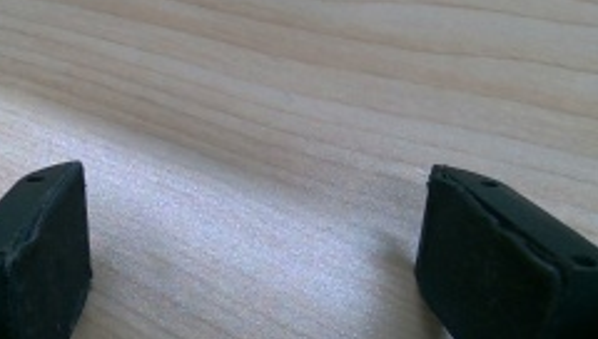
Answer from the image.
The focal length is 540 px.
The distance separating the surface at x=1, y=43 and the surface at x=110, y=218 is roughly 6 centimeters.
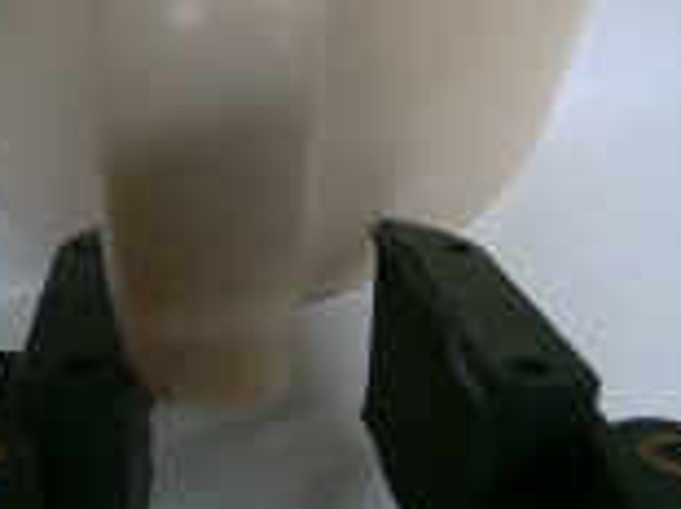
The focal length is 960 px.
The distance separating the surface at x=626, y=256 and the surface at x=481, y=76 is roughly 4 centimeters.
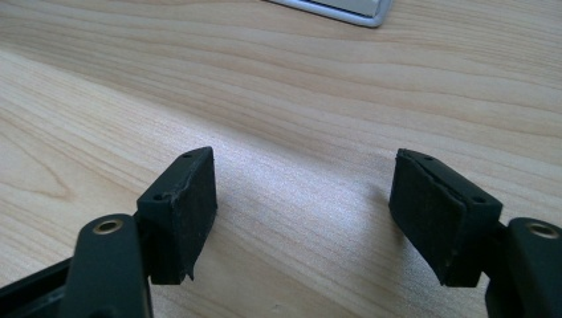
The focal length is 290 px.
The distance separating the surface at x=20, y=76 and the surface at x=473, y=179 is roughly 21 centimeters.
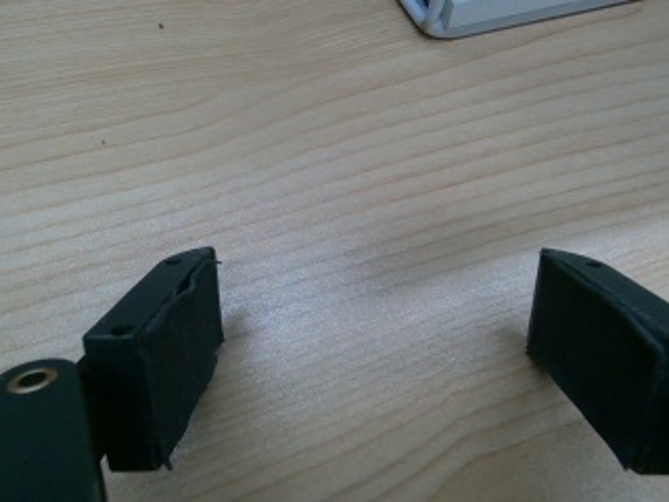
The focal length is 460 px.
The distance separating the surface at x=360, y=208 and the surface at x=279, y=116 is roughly 4 centimeters.
